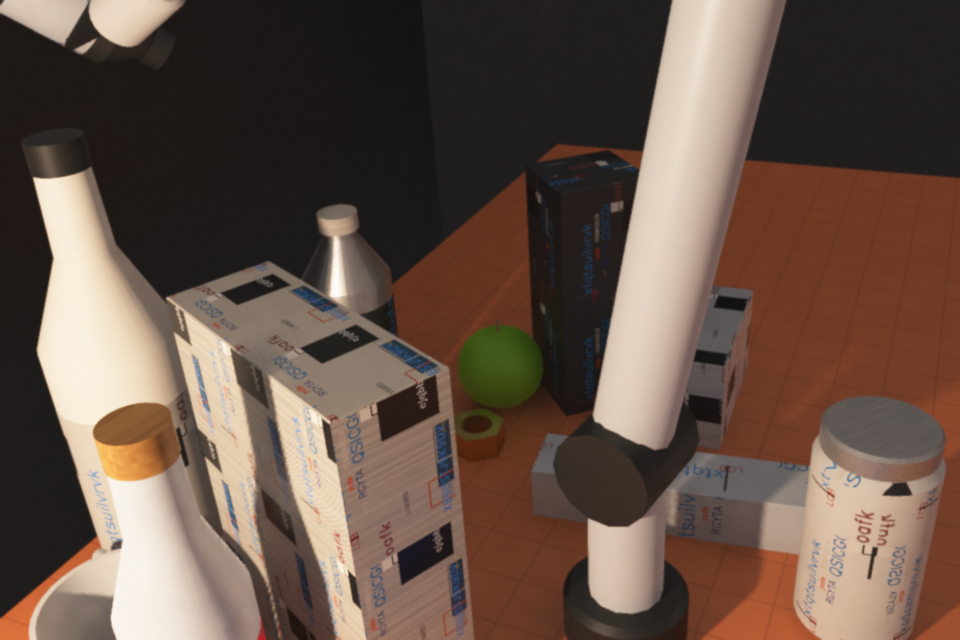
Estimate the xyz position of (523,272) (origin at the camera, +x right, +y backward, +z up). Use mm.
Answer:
(46, -1004, 50)

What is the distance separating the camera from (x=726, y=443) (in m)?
0.720

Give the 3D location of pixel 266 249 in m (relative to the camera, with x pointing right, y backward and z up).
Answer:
(-0.254, -1.134, 0.084)

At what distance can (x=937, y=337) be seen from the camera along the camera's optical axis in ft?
2.741

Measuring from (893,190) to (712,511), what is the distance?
683mm

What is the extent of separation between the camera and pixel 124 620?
397 millimetres

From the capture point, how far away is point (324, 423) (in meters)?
0.382

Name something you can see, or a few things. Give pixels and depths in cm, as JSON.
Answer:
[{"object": "box", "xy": [576, 266], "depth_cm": 70.5}]

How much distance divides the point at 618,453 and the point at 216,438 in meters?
0.211

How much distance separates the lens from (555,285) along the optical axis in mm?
723

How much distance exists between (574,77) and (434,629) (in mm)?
2462

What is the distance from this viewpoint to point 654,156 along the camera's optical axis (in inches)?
15.69

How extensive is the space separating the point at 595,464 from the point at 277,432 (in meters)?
0.159

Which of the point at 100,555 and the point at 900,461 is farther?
the point at 100,555

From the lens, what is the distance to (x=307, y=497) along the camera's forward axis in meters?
0.428

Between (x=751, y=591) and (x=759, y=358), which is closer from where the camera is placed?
(x=751, y=591)

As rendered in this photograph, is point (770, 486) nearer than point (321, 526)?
No

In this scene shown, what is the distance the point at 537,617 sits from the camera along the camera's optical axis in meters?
0.579
